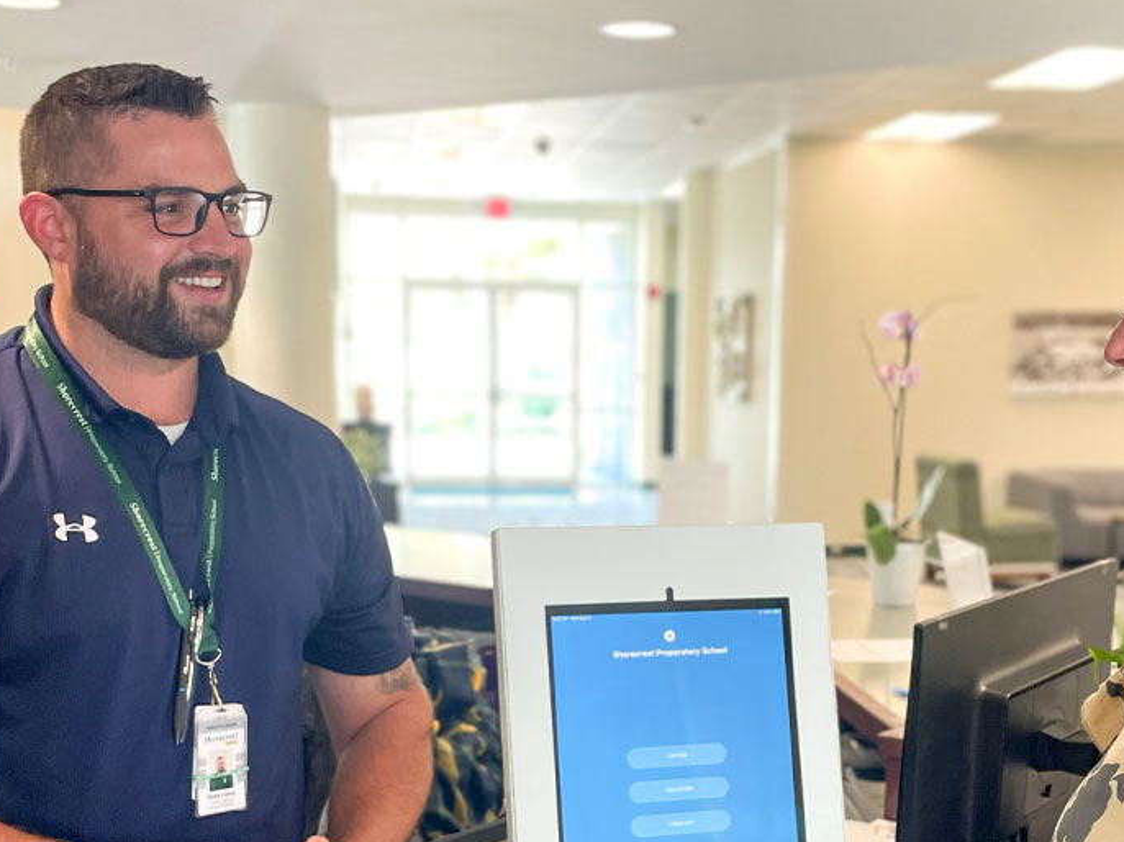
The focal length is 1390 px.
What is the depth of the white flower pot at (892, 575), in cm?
393.9
